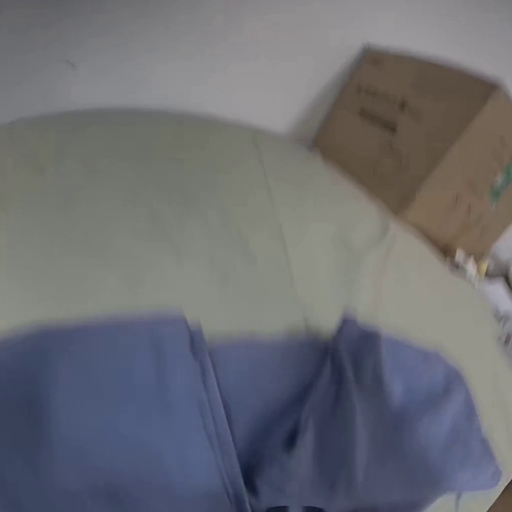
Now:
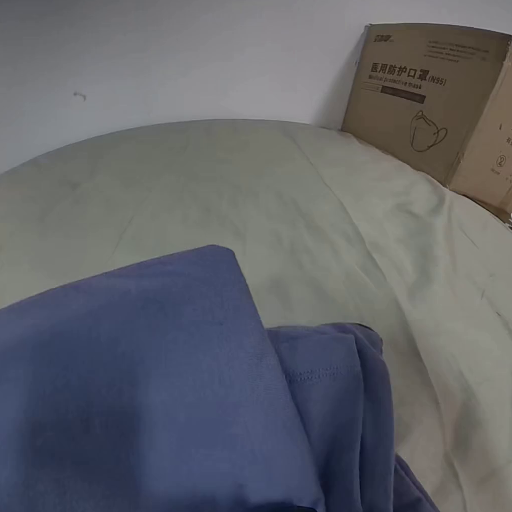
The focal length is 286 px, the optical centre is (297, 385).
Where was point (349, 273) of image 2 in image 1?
[275, 300]
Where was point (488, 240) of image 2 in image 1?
[422, 278]
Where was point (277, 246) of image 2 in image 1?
[212, 265]
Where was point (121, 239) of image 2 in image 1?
[69, 234]
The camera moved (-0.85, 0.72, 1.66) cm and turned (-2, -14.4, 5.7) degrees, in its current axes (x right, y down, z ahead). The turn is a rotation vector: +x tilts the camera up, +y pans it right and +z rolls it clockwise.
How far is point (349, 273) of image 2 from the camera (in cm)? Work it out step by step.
Same point in image 1: (275, 300)
Lens distortion: too large to triangulate
Depth by eye ≈ 21.0 cm
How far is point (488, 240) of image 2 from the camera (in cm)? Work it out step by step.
Same point in image 1: (422, 278)
Lens distortion: too large to triangulate
Depth by eye ≈ 36.7 cm
